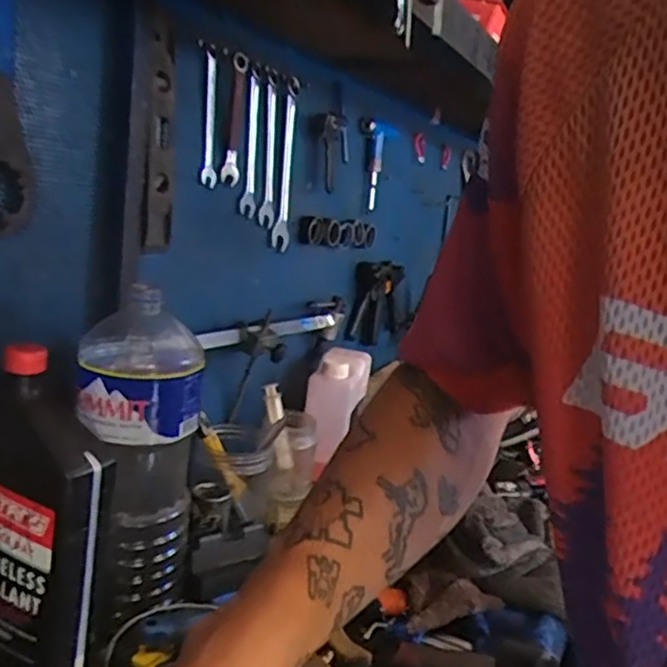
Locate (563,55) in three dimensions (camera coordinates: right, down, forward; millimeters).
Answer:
(92, -110, 261)

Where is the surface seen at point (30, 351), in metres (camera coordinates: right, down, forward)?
(-0.229, 0.014, 0.497)

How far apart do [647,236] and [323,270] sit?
30.68 inches

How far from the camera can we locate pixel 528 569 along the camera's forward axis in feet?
2.235

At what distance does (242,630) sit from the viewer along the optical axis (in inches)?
11.03

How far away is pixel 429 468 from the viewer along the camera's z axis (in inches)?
14.89

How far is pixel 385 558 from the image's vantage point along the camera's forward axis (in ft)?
1.138

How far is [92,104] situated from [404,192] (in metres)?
0.784

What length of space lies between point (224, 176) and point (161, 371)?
0.306 m

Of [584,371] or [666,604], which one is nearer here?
[666,604]

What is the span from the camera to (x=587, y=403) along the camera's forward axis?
0.880 ft

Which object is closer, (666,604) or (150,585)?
(666,604)

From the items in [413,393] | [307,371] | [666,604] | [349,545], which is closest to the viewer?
[666,604]

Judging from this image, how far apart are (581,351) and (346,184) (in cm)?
77.2

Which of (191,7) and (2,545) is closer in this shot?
(2,545)

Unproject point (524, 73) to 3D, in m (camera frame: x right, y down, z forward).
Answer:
(0.079, -0.107, 0.270)

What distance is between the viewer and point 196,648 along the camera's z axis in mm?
280

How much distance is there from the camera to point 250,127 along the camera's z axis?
78.3 cm

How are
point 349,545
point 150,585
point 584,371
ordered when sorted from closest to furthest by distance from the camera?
point 584,371
point 349,545
point 150,585

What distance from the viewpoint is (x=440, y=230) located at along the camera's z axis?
4.896 ft

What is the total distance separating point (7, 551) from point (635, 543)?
45.1cm

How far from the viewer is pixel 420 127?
1288mm

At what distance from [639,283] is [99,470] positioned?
397 mm
